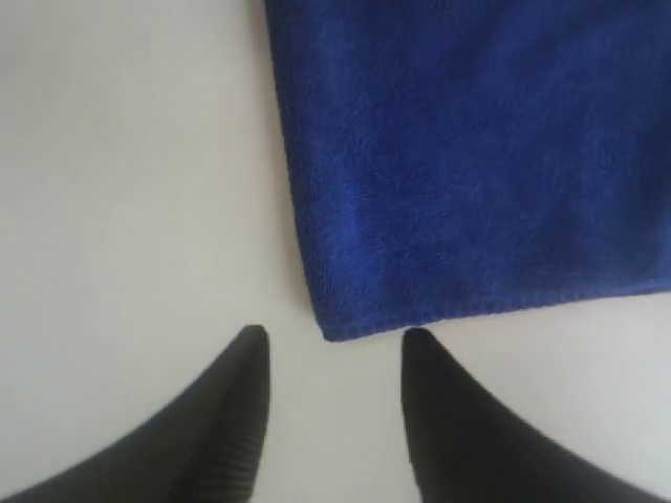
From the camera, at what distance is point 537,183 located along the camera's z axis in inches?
7.75

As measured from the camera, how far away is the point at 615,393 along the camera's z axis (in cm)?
21.6

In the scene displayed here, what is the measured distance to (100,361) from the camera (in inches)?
7.94

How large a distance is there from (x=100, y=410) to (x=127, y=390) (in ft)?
0.04

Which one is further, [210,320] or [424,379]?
[210,320]

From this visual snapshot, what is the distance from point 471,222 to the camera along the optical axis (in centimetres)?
19.8

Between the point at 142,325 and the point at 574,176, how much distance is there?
0.17 meters

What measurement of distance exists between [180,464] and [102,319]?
0.15m

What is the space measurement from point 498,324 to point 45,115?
7.34 inches

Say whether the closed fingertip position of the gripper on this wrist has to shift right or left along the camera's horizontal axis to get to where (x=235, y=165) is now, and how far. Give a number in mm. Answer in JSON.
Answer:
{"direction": "left", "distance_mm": 36}

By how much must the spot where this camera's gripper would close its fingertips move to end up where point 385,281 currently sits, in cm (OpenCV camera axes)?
(2.0, -1.2, 7.8)

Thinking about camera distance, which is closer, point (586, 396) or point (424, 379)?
point (424, 379)

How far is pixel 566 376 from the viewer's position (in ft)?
0.70

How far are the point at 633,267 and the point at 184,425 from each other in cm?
19.0

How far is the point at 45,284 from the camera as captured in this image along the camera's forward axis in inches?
7.68

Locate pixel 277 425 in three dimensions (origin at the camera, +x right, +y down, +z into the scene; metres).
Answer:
(-0.023, 0.080, 0.211)

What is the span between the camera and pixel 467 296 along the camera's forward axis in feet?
0.67

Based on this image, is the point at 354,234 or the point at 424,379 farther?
the point at 354,234

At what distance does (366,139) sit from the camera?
19.0 centimetres

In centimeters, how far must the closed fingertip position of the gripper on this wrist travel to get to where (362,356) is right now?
9.0

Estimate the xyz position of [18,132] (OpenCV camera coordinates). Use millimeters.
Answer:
(-112, -34, 185)

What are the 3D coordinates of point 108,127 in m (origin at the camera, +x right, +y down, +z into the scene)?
(-0.081, -0.037, 0.186)

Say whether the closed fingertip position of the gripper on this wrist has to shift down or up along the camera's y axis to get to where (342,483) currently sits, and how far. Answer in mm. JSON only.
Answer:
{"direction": "down", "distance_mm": 74}

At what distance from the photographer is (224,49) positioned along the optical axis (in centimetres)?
18.3

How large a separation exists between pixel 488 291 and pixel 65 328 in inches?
6.43
